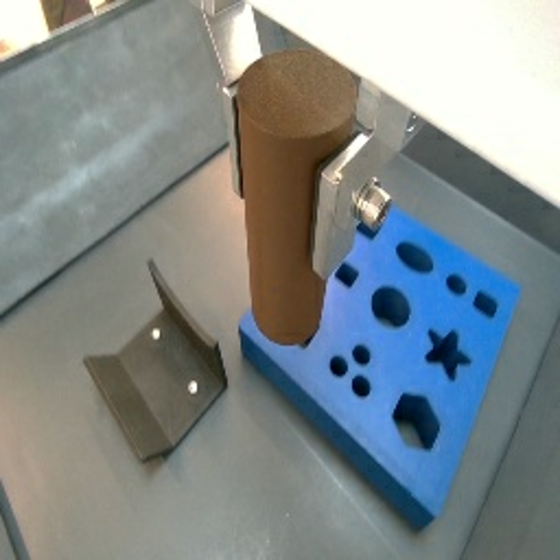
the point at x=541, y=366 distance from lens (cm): 38.1
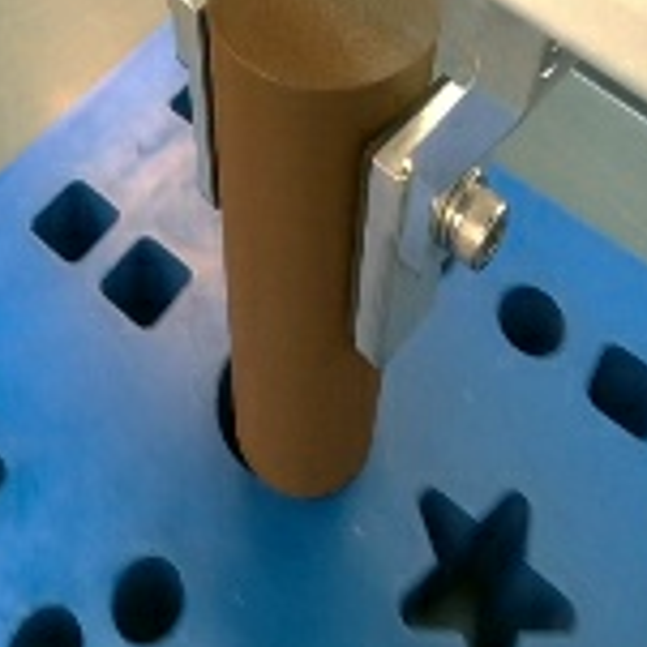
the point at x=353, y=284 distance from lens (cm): 13.2
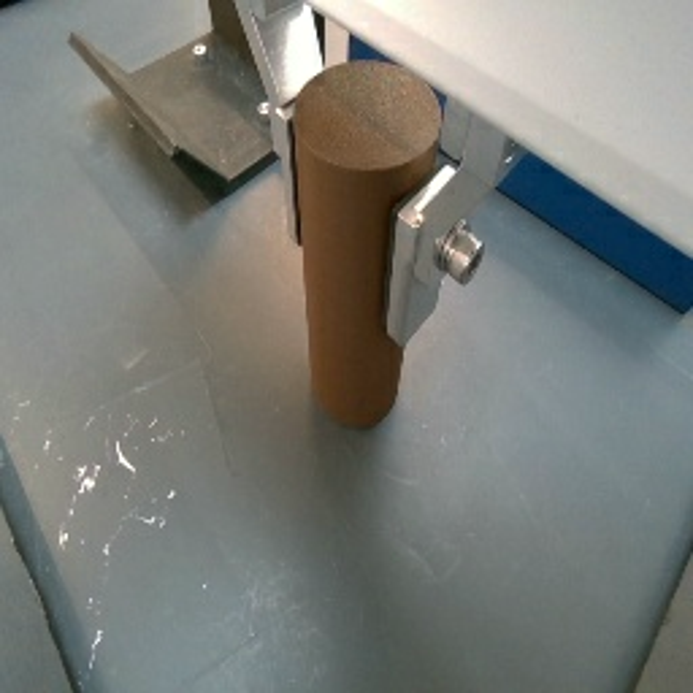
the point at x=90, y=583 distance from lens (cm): 15.4
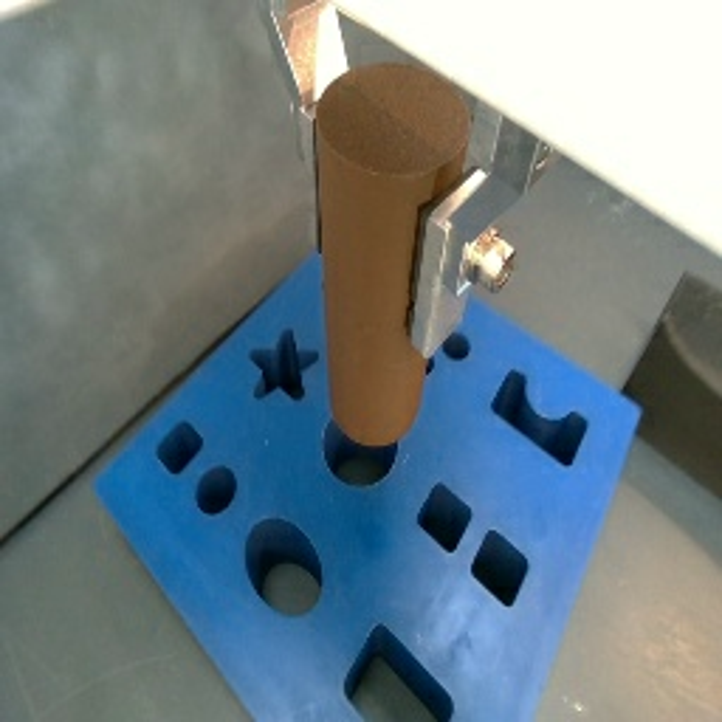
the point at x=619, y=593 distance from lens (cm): 25.9
